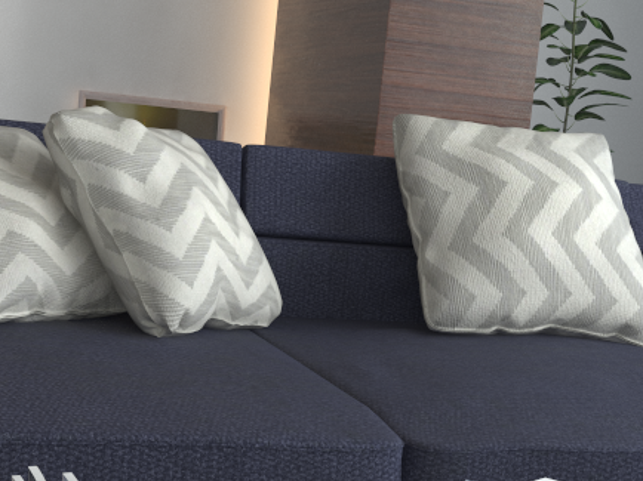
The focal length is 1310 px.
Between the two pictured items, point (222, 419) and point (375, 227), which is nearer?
point (222, 419)

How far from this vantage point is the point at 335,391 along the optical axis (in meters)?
1.75

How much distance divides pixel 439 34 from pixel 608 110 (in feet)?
5.15

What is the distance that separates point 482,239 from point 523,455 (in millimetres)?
727

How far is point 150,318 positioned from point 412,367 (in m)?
0.39

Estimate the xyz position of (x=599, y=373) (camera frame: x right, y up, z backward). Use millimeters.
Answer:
(422, -203, -1974)

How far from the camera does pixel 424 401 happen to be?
5.63ft

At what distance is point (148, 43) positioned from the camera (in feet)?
14.5

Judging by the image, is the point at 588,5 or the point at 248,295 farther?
the point at 588,5

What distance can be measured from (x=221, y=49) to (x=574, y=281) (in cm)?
248

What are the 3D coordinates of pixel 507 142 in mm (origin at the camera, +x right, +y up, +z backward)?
(346, 182, -2420)

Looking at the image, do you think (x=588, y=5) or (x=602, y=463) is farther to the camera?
(x=588, y=5)

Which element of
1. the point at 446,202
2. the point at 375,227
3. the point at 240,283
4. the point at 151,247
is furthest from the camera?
the point at 375,227

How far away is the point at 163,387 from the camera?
1616 mm

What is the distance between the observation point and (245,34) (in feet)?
14.9

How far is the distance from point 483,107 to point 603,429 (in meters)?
2.00

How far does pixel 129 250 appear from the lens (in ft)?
6.38

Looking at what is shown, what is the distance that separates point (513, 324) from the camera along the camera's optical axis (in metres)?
2.24

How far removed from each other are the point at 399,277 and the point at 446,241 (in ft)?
0.69

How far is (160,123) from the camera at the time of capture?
4462 mm

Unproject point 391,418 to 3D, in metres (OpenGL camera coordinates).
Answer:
(0.09, -0.22, -1.65)

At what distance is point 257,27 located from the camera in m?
4.54

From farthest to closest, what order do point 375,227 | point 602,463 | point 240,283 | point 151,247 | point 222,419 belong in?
point 375,227
point 240,283
point 151,247
point 602,463
point 222,419
